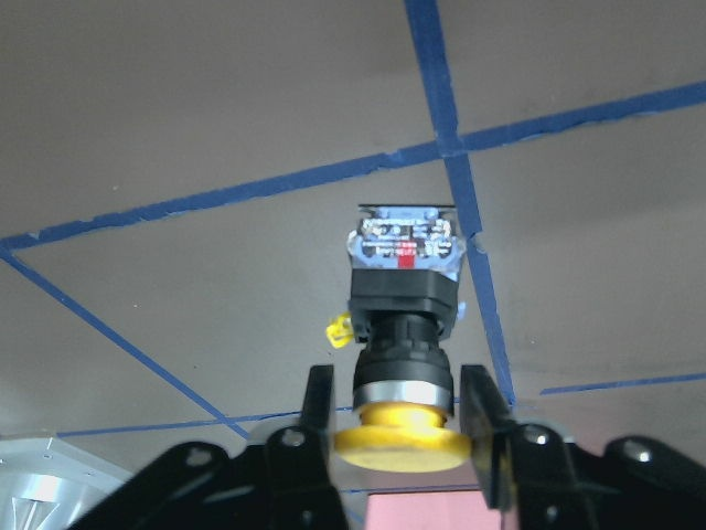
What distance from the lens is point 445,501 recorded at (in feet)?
1.924

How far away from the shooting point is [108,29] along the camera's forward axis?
0.172 meters

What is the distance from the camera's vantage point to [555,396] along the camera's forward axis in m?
0.384

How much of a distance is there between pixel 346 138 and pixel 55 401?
1.205ft

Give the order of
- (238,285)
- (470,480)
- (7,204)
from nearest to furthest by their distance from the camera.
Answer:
(7,204), (238,285), (470,480)

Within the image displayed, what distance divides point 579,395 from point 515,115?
0.866 feet

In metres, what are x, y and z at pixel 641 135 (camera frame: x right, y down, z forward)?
(0.108, -0.049, 0.198)

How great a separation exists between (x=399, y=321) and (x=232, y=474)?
64mm

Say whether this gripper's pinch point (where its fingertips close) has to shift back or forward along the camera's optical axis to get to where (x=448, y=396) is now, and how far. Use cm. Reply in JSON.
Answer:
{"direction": "back", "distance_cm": 1.8}

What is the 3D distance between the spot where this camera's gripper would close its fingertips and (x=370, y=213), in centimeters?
5.6

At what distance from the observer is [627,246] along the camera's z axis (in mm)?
249

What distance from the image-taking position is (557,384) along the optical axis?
0.367 m

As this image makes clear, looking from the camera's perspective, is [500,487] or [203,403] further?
[203,403]

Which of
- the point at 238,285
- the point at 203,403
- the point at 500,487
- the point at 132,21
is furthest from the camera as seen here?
the point at 203,403

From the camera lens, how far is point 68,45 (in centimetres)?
17.7

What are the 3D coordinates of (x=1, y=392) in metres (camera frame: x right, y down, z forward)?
(-0.291, 0.104, 0.414)

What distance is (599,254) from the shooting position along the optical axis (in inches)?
10.01

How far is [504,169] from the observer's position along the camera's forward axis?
214mm

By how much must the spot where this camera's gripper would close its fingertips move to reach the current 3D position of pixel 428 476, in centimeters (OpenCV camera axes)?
(6.0, 19.0, 39.4)

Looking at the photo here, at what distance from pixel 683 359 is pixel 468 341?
0.142 m

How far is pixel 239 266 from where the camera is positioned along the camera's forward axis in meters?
0.271

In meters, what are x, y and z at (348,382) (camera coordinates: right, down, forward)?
(-0.010, 0.087, 0.376)

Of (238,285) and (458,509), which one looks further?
(458,509)

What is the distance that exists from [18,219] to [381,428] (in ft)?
0.705

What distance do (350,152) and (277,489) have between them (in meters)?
0.149

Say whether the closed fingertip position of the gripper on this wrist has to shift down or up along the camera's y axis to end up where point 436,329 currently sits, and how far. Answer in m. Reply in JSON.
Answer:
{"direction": "up", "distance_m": 0.019}

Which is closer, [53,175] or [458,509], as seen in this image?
[53,175]
